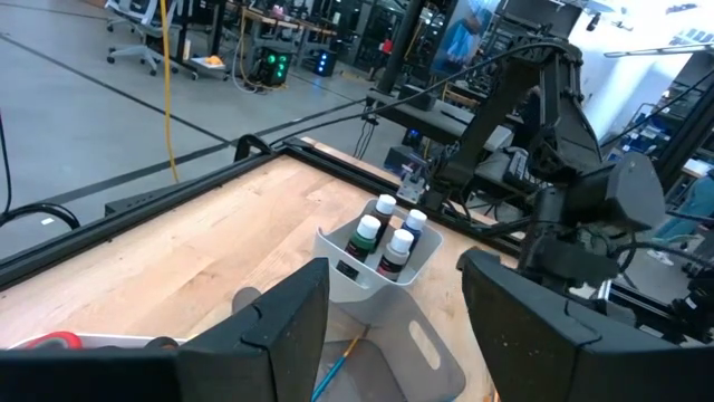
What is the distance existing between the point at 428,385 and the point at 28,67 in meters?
3.677

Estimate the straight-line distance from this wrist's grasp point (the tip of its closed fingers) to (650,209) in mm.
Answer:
349

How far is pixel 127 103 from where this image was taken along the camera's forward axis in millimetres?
2763

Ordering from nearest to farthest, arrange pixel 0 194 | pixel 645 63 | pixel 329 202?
pixel 329 202, pixel 0 194, pixel 645 63

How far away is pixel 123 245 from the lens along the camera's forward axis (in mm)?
435

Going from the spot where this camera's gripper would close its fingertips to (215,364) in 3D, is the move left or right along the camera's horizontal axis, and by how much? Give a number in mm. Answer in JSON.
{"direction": "left", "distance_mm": 27}

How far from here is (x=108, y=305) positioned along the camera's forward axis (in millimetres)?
361

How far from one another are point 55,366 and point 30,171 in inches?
91.18

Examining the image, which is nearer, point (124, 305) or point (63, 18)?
point (124, 305)

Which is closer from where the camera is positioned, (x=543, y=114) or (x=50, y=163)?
(x=543, y=114)

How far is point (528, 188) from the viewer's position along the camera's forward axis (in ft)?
3.325

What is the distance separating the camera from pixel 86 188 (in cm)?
176.5

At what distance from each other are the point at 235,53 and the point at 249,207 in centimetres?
444.4

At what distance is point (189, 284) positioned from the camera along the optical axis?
420 millimetres

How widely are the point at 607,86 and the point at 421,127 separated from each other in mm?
3716

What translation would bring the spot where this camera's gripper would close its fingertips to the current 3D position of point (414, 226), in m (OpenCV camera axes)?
(0.073, 0.014, 0.445)

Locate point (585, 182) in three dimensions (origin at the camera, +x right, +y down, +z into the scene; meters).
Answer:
(0.236, -0.023, 0.376)

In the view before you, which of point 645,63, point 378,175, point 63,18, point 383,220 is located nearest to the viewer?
point 383,220

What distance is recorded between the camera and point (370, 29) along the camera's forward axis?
5.036 metres

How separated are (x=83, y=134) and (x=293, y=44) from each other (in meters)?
3.163

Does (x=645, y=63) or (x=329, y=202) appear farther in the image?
(x=645, y=63)

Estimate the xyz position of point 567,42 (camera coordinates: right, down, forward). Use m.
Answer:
(0.302, -0.236, 0.521)

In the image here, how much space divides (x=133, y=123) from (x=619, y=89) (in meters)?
4.542

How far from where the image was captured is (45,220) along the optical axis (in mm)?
1419

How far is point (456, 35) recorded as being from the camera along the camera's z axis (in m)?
1.082

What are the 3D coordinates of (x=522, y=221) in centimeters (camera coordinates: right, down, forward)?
(36.1, 3.7, 79.9)

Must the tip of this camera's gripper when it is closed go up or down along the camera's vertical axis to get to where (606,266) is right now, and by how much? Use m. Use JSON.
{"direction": "down", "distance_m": 0.040}
